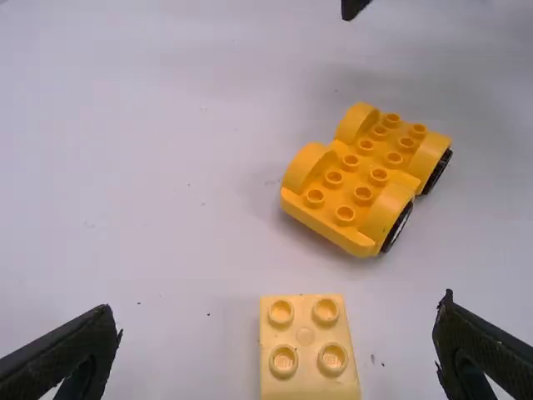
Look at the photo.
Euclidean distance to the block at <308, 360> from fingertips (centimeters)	2.6
